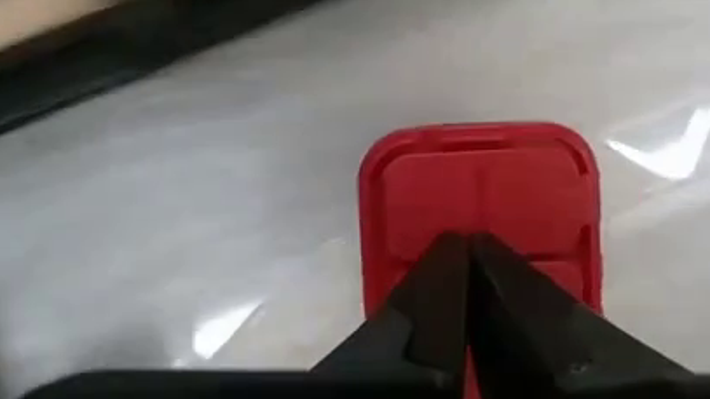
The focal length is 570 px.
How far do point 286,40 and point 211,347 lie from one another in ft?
0.35

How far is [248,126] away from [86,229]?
65mm

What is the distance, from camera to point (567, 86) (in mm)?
176

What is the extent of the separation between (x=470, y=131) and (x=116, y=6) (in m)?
0.11

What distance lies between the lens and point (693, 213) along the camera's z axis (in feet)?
0.59

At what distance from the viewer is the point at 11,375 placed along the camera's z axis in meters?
0.21

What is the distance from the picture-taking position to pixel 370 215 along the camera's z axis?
111mm

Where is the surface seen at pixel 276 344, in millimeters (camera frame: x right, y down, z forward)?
(-26, 49, 199)

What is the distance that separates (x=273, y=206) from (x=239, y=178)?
14 millimetres

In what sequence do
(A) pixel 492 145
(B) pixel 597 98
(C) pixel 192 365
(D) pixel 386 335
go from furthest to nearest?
(C) pixel 192 365, (B) pixel 597 98, (A) pixel 492 145, (D) pixel 386 335

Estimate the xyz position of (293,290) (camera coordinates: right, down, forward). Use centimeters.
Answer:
(-2.0, 3.0, 19.5)

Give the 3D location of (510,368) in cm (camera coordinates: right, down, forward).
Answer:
(2.0, 2.2, 7.3)

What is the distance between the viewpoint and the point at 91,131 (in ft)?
0.63

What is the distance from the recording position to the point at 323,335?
7.75 inches

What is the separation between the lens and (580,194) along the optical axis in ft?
0.34

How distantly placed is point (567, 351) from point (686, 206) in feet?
0.48

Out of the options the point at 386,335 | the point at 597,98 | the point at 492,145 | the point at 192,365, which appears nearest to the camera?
the point at 386,335

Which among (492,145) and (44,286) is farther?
(44,286)

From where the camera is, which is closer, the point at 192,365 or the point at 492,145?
the point at 492,145

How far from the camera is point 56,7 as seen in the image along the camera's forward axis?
0.536ft

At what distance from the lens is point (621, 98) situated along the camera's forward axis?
0.575ft

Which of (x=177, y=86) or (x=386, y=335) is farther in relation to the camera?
(x=177, y=86)

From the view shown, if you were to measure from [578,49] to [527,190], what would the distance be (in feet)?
0.30
